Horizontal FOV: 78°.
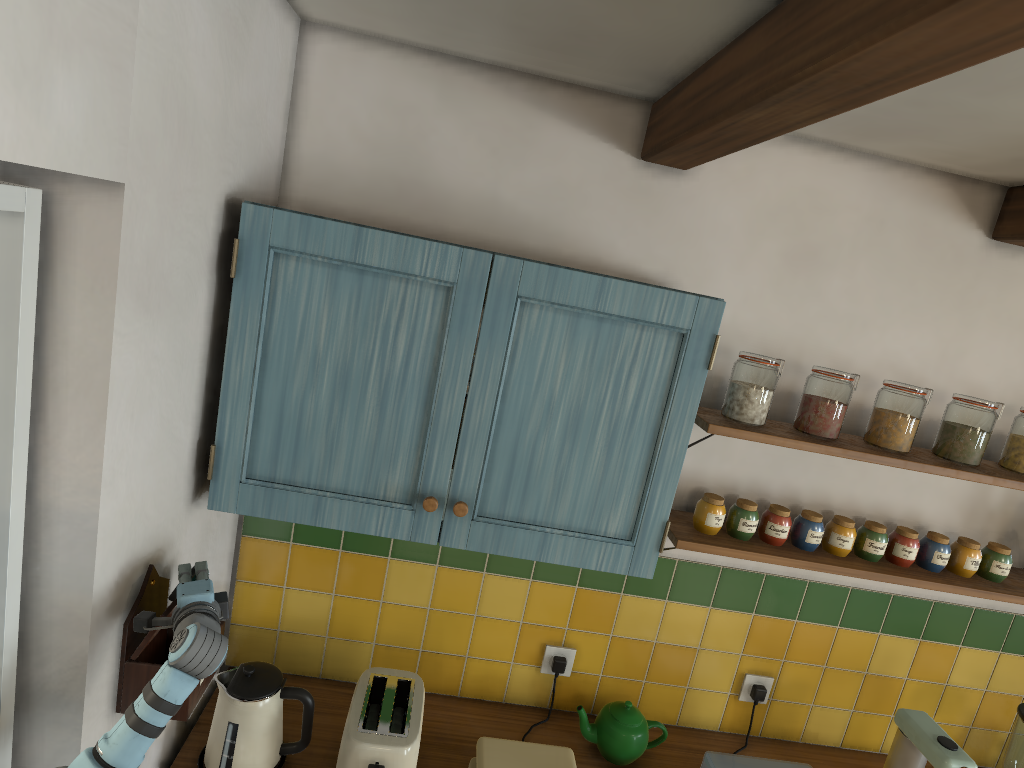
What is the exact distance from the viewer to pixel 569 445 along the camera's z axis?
50.02 inches

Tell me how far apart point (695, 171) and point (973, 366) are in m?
0.89

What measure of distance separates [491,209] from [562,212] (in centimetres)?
16.7

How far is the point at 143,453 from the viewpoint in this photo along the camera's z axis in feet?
3.31

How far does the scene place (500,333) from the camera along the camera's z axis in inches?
47.48

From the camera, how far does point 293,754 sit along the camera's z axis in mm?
1447

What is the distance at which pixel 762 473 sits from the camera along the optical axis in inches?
65.42

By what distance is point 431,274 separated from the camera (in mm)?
1175

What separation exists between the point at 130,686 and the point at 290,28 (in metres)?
1.29

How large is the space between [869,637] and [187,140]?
2.01 m

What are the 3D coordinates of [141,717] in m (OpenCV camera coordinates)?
(-0.500, 0.450, 0.857)

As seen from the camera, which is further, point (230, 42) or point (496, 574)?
point (496, 574)

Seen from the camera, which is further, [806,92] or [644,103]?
[644,103]

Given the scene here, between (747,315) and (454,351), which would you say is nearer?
(454,351)

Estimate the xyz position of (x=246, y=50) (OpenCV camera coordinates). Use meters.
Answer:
(-0.468, -0.587, 1.119)

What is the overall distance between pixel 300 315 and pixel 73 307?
389 mm

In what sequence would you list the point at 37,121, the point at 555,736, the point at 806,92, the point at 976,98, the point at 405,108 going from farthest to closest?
the point at 555,736, the point at 405,108, the point at 976,98, the point at 806,92, the point at 37,121

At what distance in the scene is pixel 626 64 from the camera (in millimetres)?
1233

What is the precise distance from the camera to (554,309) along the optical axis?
1212 mm

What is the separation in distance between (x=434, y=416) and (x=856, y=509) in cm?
120.1

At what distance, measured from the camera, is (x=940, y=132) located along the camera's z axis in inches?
49.31

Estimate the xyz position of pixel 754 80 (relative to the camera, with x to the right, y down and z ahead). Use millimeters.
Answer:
(337, -421, 882)

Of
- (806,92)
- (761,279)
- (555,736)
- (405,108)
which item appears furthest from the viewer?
(555,736)
